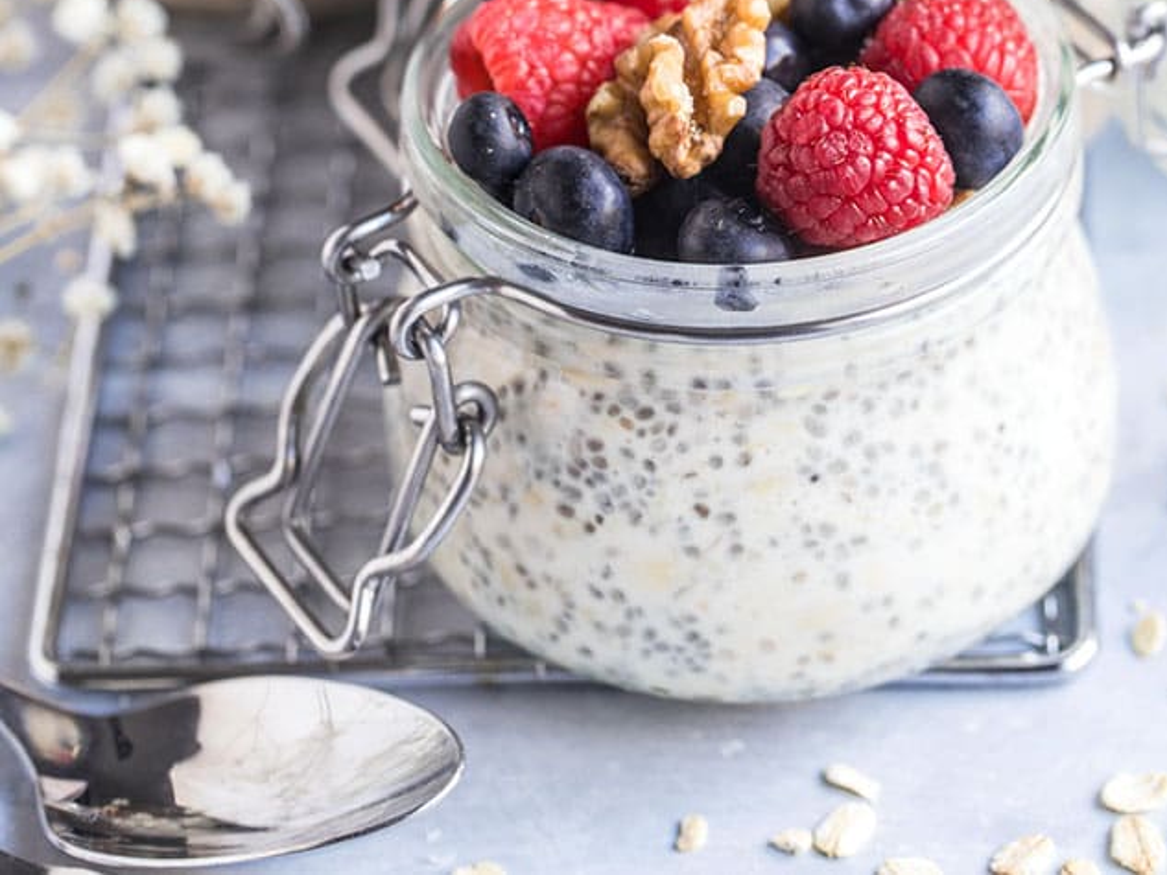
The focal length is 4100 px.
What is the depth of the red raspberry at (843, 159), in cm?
48.4
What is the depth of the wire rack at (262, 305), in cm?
56.5
